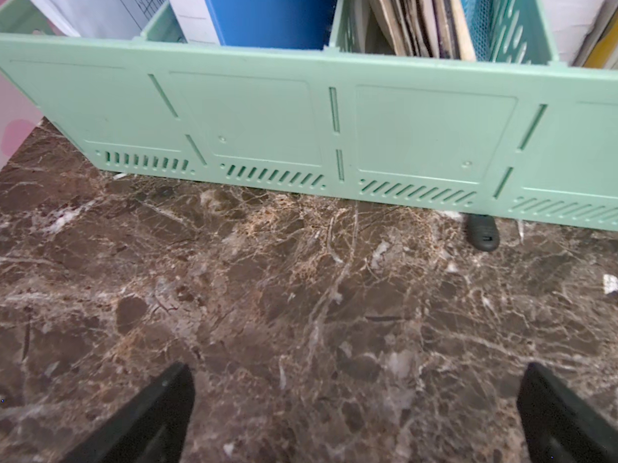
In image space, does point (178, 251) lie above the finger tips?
yes
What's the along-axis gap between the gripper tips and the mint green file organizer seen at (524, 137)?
2.8 in
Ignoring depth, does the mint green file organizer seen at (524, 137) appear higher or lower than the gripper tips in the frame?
higher
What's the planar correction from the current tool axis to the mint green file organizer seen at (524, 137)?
right: 2.8 in, then up: 1.7 in
